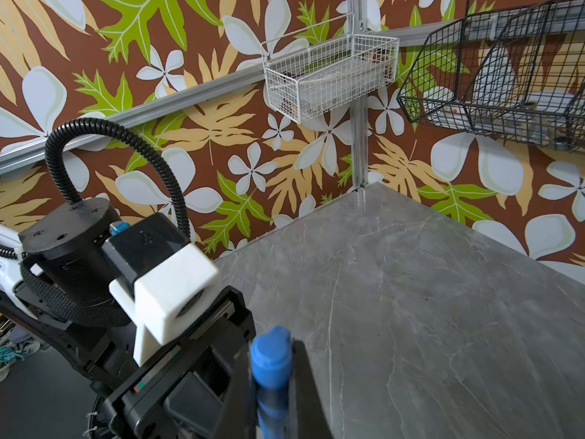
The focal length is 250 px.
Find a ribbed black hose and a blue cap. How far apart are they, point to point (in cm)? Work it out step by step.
Ribbed black hose: at (53, 154), depth ~ 15.9 cm
Blue cap: at (270, 351), depth ~ 7.6 cm
Offset across the image ~ 15.8 cm
Depth offset = 15.9 - 7.6 = 8.3 cm
Total distance = sqrt(offset across the image**2 + depth offset**2) = sqrt(15.8**2 + 8.3**2) = 17.8 cm
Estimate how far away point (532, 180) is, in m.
0.45
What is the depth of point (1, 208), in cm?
51.1
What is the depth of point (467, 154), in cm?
53.1
